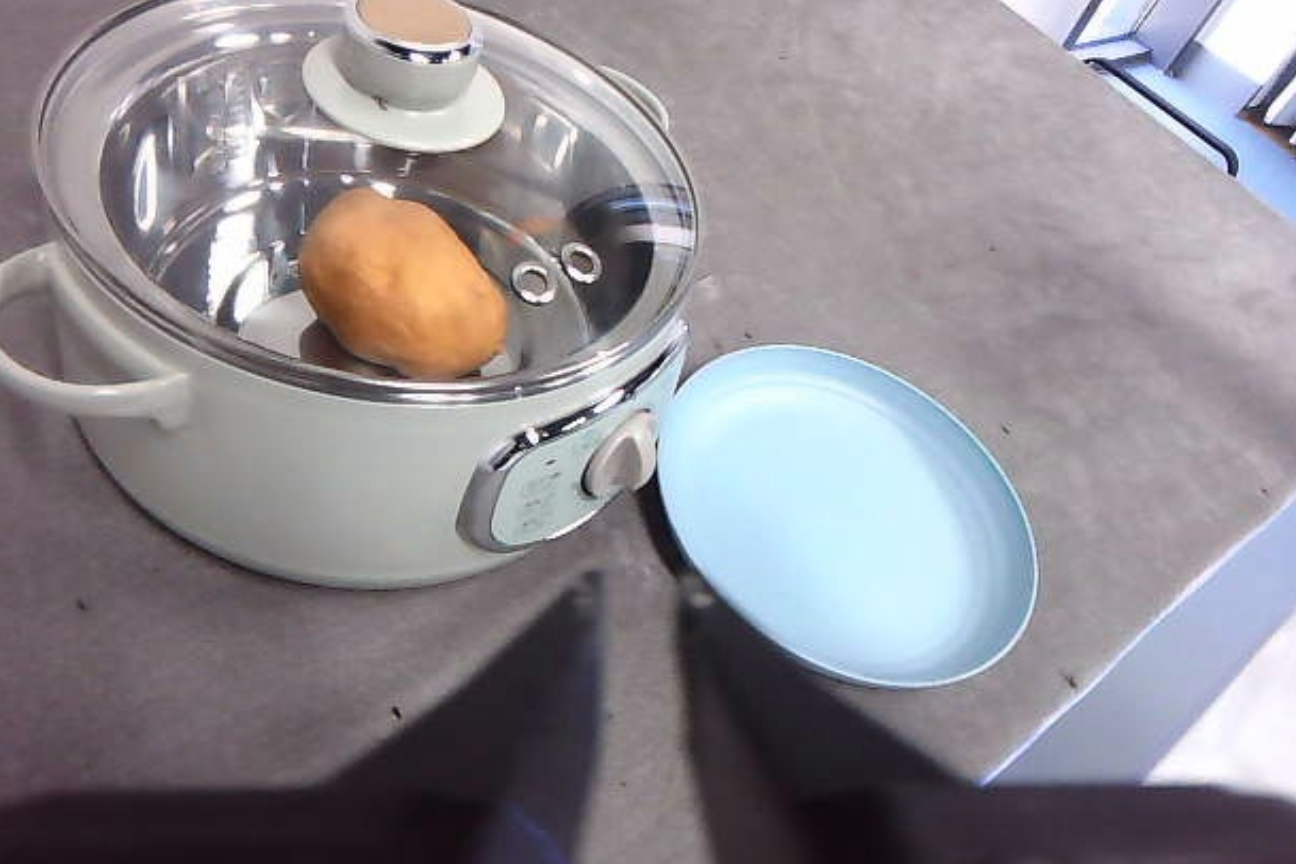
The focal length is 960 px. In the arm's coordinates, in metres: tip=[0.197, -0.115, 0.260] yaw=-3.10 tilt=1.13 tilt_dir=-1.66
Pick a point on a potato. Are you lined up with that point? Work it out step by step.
Potato: pixel (403, 281)
Spot straight below the gripper: below the picture
Error right in the picture ≈ -0.055 m
Error up in the picture ≈ 0.216 m
Picture right, in the arm's axes = (cos(yaw), sin(yaw)) = (cos(-3.10), sin(-3.10)) = (-0.999, -0.042)
Picture up, in the arm's axes = (-sin(yaw), cos(yaw)) = (0.042, -0.999)
Move = error right * picture right + error up * picture up = -0.055 * (-0.999, -0.042) + 0.216 * (0.042, -0.999) = (0.064, -0.213) m
Goal = tip + move = (0.197, -0.115) + (0.064, -0.213) = (0.261, -0.328) m
Length of the move = sqrt(0.064^2 + (-0.213)^2) = 0.222 m
Lined up (within 0.02 m)? 0.222 >= 0.02, so no
